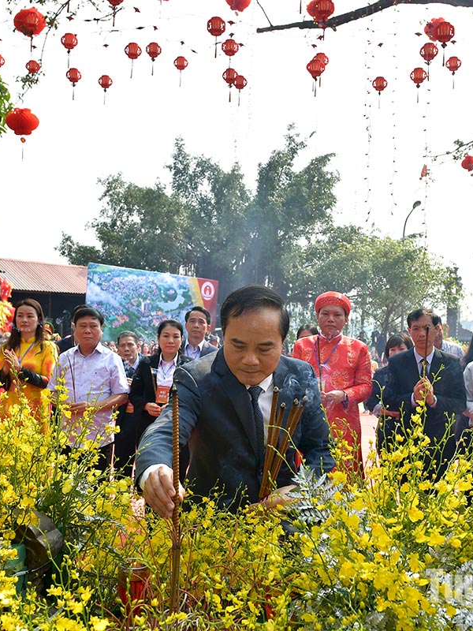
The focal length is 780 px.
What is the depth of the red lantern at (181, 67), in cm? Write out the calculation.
Opposite edges: (175, 59), (181, 85)
Physical size: about 15.8 cm
Size in the image = sqrt((181 - 175)^2 + (85 - 59)^2) = 27 px
Depth = focal length * physical size / size in the image = 780 * 15.8 / 27 = 456.4 cm
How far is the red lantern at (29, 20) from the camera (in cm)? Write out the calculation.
Opposite edges: (18, 11), (40, 33)
Physical size: about 16.4 cm
Size in the image = sqrt((40 - 18)^2 + (33 - 11)^2) = 31 px
Depth = focal length * physical size / size in the image = 780 * 16.4 / 31 = 412.6 cm
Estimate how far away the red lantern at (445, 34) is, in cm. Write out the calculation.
Opposite edges: (442, 18), (442, 46)
Physical size: about 15.8 cm
Size in the image = 46 - 18 = 28 px
Depth = focal length * physical size / size in the image = 780 * 15.8 / 28 = 440.1 cm
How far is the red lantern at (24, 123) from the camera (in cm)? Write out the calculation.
Opposite edges: (9, 111), (31, 134)
Physical size: about 21.1 cm
Size in the image = sqrt((31 - 9)^2 + (134 - 111)^2) = 32 px
Depth = focal length * physical size / size in the image = 780 * 21.1 / 32 = 514.3 cm
